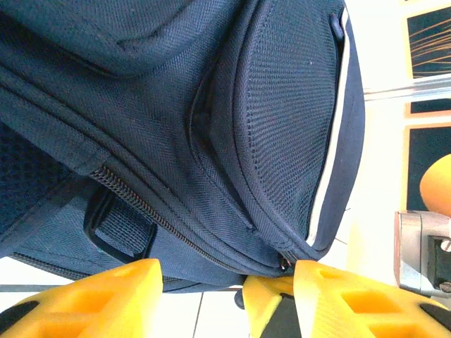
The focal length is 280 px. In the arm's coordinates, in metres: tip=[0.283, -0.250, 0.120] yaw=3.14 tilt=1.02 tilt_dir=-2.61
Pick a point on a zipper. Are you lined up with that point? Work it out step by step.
Zipper: pixel (102, 175)
Spot straight below the gripper: (136, 247)
Offset right in the picture: about -0.029 m
Offset up in the picture: about 0.032 m
Picture right, in the arm's axes = (cos(yaw), sin(yaw)) = (cos(3.14), sin(3.14)) = (-1.000, 0.002)
Picture up, in the arm's axes = (-sin(yaw), cos(yaw)) = (-0.002, -1.000)
Move = offset right * picture right + offset up * picture up = -0.029 * (-1.000, 0.002) + 0.032 * (-0.002, -1.000) = (0.029, -0.032) m
Target = tip + move = (0.283, -0.250) + (0.029, -0.032) = (0.312, -0.282) m
Length of the move = sqrt(0.029^2 + (-0.032)^2) = 0.043 m
Lined up (within 0.02 m)? 0.043 >= 0.02, so no
